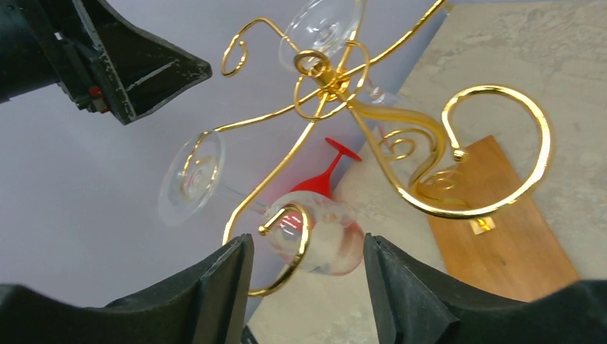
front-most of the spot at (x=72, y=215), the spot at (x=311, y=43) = the spot at (x=311, y=43)
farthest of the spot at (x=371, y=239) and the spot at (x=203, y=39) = the spot at (x=203, y=39)
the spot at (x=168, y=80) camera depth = 25.3 centimetres
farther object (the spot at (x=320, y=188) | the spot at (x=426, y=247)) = the spot at (x=320, y=188)
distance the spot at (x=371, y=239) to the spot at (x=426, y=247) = 34.2 centimetres
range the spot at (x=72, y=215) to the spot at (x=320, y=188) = 33.8 centimetres
